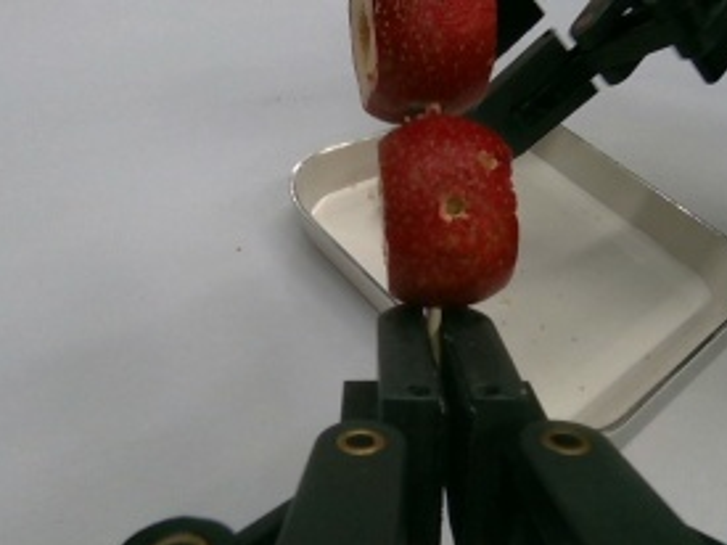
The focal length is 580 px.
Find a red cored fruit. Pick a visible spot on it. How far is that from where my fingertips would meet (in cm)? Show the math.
Where the fingertips would meet: at (419, 355), depth ≈ 11.4 cm
Red cored fruit: at (450, 202), depth ≈ 8.8 cm
Forward = object depth - fingertip depth = 8.8 - 11.4 = -2.6 cm
Right of the fingertips ≈ 0.3 cm
Down from the fingertips ≈ -2.5 cm
Total distance = sqrt(forward^2 + right^2 + down^2) = sqrt((-2.6)^2 + 0.3^2 + (-2.5)^2) = 3.6 cm
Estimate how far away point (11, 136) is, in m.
0.236
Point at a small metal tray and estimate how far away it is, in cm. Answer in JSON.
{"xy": [627, 292], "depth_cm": 23.2}
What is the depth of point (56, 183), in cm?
22.1
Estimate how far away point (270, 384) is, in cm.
17.8
